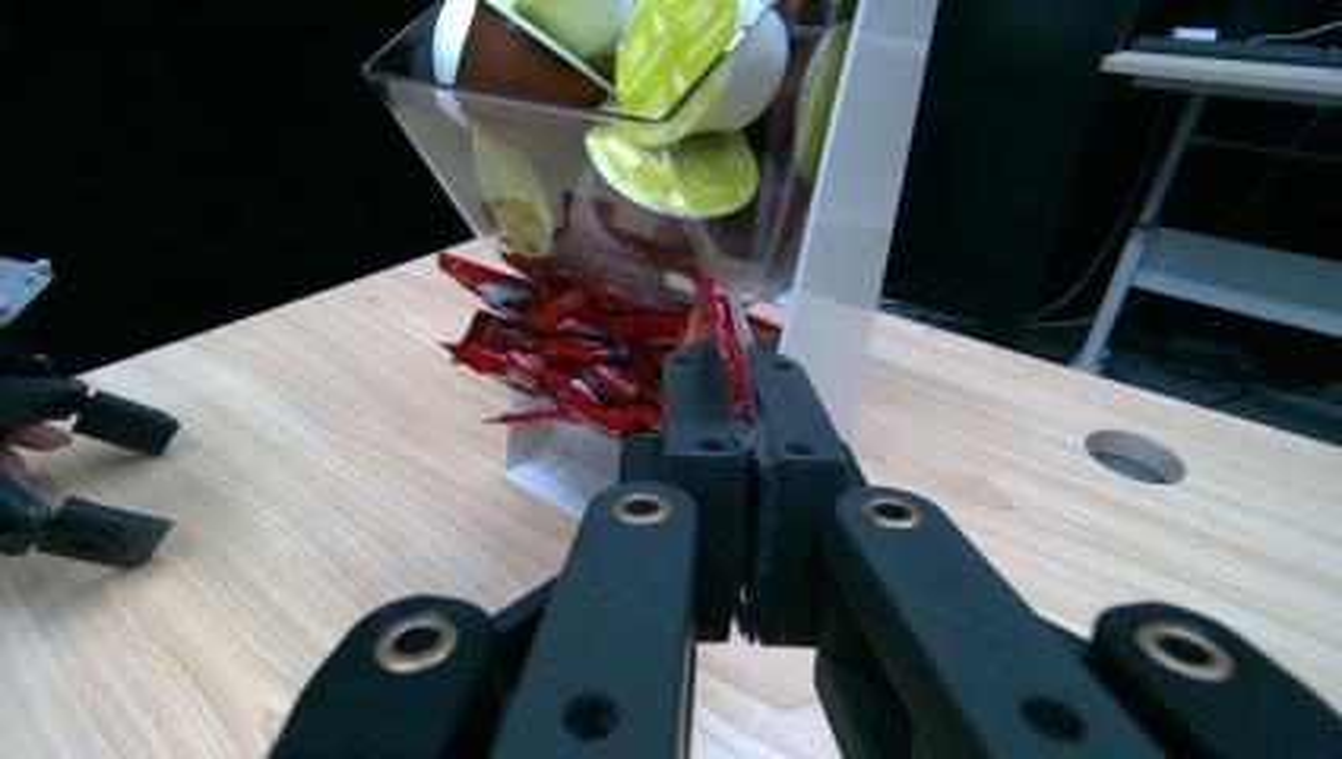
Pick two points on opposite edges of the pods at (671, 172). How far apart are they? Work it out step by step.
Actual size ≈ 5.1 cm
Edges: (597, 168), (759, 177)
Size in the image = √((759 − 597)² + (177 − 168)²) = 162 px
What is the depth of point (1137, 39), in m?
1.276
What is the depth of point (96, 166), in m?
0.758
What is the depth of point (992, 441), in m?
0.396
